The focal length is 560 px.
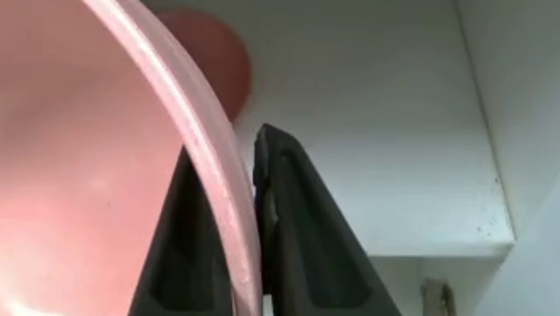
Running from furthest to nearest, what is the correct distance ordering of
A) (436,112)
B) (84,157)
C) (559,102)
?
(436,112) → (559,102) → (84,157)

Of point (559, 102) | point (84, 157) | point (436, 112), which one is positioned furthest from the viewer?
point (436, 112)

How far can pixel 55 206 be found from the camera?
15.3 centimetres

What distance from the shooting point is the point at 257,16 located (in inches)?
16.35

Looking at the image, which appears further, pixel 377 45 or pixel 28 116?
pixel 377 45

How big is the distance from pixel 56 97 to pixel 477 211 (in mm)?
247

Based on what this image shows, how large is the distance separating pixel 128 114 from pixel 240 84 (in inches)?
8.87

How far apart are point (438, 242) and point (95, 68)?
23.1cm

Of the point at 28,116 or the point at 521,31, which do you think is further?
the point at 521,31

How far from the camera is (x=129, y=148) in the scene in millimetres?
143

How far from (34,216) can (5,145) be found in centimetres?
2.2

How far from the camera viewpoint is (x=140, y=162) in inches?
5.59

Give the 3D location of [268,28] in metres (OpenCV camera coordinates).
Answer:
(-0.010, -0.094, 0.408)

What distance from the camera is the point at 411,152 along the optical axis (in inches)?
13.53

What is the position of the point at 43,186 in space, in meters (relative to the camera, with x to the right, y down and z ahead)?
(-0.068, 0.008, 0.153)

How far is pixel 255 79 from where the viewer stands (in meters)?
0.384

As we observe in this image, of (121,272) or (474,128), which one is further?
(474,128)

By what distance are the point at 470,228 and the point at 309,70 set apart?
0.144 m

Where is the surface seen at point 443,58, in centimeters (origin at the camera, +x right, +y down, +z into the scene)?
(10.3, -6.4, 37.8)

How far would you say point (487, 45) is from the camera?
0.375 meters

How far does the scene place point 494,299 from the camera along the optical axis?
15.00 inches

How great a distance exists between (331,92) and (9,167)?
0.249 metres

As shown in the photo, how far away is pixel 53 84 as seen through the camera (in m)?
0.142
